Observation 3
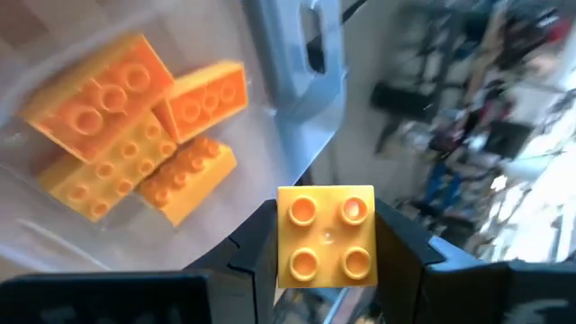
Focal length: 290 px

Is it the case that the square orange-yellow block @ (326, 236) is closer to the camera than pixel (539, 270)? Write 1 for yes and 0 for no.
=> 0
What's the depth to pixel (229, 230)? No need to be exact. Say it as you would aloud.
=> three hundred thirty-three millimetres
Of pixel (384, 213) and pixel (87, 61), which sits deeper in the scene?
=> pixel (87, 61)
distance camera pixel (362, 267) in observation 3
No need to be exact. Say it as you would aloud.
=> eighty-nine millimetres
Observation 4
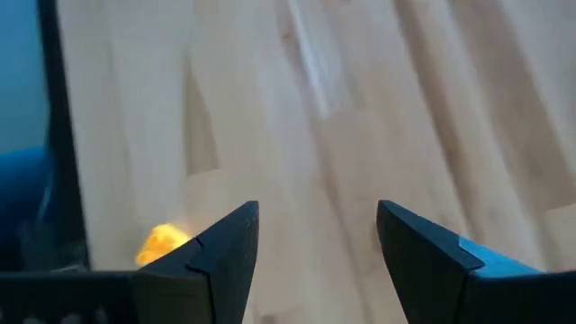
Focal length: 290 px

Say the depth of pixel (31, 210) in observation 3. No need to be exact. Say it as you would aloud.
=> one hundred sixty-three millimetres
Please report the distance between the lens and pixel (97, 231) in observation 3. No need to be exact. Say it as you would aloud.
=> two hundred millimetres
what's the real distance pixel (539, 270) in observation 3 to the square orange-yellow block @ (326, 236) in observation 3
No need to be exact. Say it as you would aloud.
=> fifty-nine millimetres
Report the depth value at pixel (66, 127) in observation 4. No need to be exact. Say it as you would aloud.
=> two hundred seventy-two millimetres
